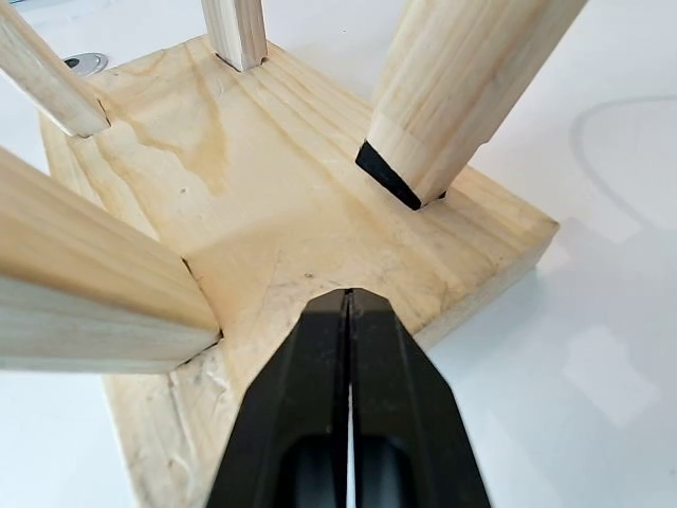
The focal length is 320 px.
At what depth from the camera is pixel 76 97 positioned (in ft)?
0.54

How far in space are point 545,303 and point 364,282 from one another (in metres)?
0.09

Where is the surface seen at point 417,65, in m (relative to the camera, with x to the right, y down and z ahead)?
(0.023, -0.069, 0.105)

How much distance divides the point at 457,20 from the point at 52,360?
0.13 m

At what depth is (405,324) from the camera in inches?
4.09

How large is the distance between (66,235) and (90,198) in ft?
0.33

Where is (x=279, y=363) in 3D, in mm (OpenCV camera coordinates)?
(-13, 18, 65)

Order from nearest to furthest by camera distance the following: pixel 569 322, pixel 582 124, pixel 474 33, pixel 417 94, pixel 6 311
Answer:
1. pixel 6 311
2. pixel 474 33
3. pixel 417 94
4. pixel 569 322
5. pixel 582 124

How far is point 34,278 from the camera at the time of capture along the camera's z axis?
0.196 ft

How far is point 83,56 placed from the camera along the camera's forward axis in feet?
1.03

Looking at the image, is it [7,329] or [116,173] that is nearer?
[7,329]

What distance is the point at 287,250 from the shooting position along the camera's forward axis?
0.404 ft

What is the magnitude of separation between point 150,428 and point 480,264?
118 mm

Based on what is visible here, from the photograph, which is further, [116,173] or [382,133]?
[116,173]

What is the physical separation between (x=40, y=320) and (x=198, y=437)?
51mm

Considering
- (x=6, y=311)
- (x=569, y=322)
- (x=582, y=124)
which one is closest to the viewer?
(x=6, y=311)

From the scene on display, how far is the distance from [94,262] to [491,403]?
0.13m

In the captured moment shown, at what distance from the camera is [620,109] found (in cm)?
19.6

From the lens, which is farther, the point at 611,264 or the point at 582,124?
the point at 582,124

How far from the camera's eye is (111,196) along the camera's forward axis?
15.1 centimetres

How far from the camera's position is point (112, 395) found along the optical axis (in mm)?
101

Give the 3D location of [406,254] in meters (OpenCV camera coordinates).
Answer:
(0.022, -0.008, 0.117)

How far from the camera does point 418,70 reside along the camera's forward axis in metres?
0.11
